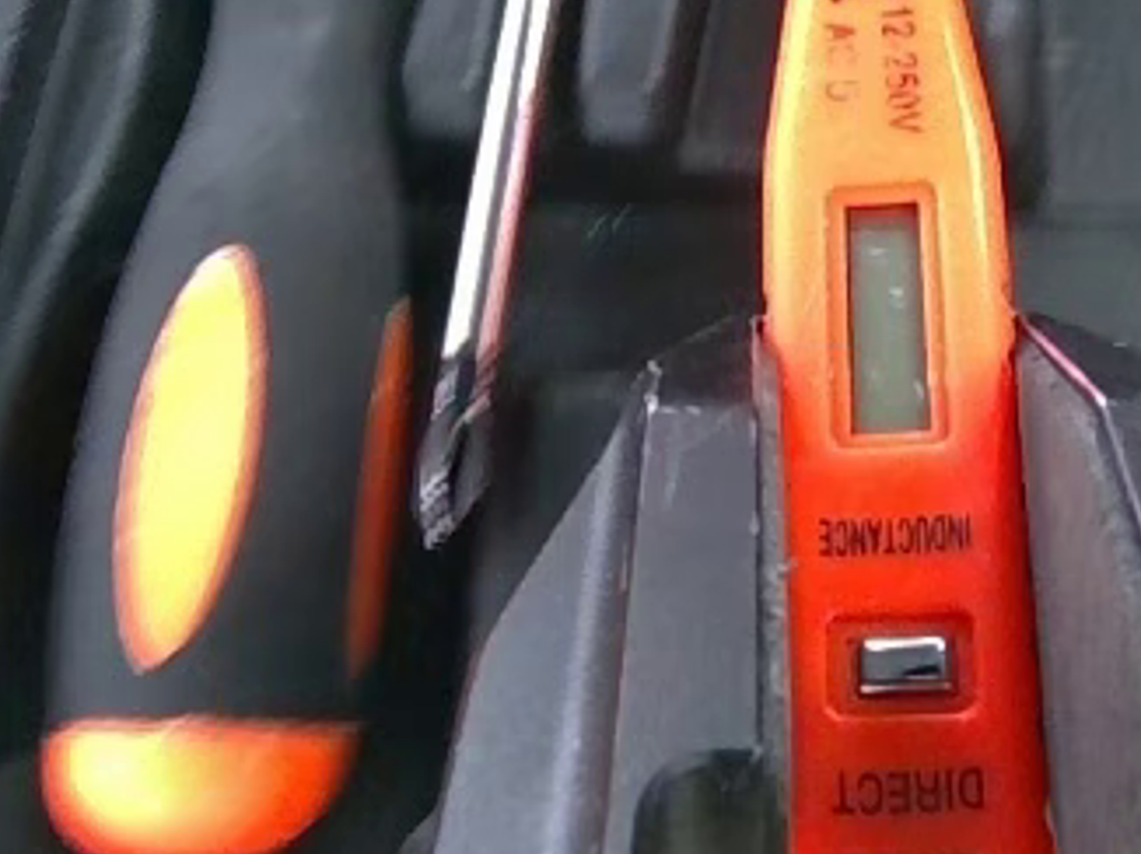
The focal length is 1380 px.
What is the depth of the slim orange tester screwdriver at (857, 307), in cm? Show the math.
Real size ≈ 1.6 cm
Endpoints: (767, 311), (1005, 303)
Apparent size = √((1005 − 767)² + (311 − 303)²) = 238 px
Depth = focal length × real size / apparent size = 1380 × 1.6 / 238 = 9.3 cm
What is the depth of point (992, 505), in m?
0.09
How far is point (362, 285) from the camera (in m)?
0.11
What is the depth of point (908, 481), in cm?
9.0
